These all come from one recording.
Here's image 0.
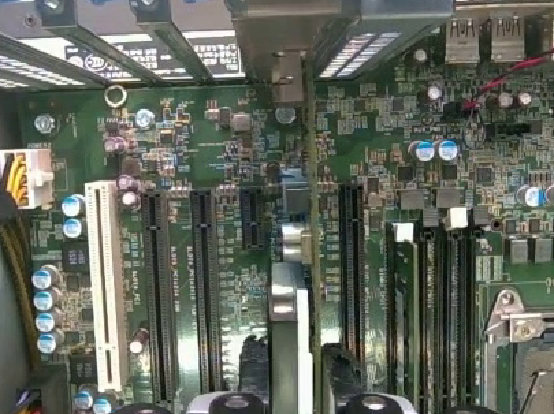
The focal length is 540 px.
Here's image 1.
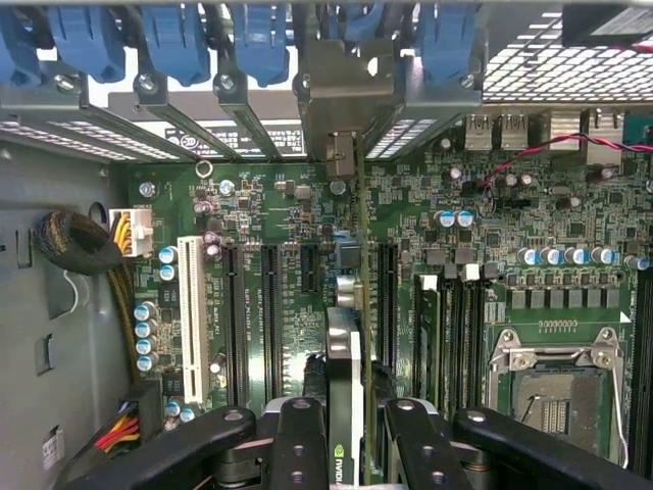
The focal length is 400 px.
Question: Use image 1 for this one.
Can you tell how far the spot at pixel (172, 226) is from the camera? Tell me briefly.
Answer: 21.2 cm or so.

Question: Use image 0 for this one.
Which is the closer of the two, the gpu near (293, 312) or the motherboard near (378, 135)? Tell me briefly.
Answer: The gpu sits closer.

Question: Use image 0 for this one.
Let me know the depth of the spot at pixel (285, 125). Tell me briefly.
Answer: Roughly 22.4 cm.

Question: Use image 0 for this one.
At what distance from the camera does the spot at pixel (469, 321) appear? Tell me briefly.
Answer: Around 23.3 cm.

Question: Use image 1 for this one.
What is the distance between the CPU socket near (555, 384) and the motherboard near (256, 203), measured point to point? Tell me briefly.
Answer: Roughly 19.2 cm.

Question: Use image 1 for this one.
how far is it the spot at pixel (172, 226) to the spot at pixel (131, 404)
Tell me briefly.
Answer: That's roughly 9.2 cm.

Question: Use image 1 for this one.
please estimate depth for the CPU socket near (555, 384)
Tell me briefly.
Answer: It's about 22.1 cm away.

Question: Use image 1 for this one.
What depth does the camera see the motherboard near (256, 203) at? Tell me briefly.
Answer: Around 21.2 cm.

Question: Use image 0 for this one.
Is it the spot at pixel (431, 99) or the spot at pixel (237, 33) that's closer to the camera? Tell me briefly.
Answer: The spot at pixel (237, 33) is in front.

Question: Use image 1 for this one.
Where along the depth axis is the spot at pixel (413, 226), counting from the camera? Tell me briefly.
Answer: Looks like 21.4 cm.

